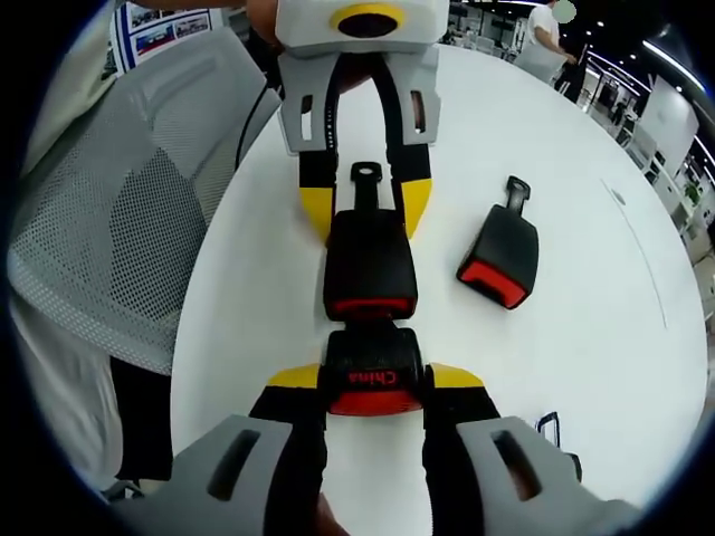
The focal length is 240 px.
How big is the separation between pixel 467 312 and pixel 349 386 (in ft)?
0.310

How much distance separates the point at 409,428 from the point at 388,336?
0.192 ft

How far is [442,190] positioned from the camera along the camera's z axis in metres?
0.210

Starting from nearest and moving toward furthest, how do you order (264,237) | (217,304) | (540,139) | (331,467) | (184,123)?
(331,467) < (217,304) < (264,237) < (184,123) < (540,139)

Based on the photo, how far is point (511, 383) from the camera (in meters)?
0.122

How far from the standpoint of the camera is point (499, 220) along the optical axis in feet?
0.497

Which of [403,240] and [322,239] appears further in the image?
[322,239]

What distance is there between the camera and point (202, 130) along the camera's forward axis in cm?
24.2

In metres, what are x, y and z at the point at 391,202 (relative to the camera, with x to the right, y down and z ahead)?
(0.024, -0.055, 0.196)

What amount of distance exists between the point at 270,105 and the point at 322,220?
321 mm

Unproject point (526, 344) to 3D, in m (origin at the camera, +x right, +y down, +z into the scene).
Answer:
(0.118, 0.056, 0.136)

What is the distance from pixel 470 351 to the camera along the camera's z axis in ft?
0.446

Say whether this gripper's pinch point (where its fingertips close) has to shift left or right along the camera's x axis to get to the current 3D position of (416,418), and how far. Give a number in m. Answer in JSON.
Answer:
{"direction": "right", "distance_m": 0.027}

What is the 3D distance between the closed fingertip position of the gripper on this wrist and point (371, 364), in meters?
0.019

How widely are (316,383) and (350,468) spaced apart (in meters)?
0.069

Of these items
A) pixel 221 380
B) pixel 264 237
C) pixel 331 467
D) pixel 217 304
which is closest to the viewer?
pixel 331 467

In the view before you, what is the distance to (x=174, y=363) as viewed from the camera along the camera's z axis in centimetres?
12.3

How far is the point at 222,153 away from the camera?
0.285m

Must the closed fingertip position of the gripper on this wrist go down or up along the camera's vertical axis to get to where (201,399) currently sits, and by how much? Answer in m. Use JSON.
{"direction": "down", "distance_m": 0.027}

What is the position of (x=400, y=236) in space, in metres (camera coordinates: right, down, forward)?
(0.023, -0.020, 0.148)

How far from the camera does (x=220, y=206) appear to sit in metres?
0.201

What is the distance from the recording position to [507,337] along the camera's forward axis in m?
0.139

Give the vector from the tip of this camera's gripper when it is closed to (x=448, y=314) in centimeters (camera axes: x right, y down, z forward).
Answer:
(5.3, -3.0, 2.4)

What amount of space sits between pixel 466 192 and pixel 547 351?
16.3cm

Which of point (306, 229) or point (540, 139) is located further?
point (540, 139)
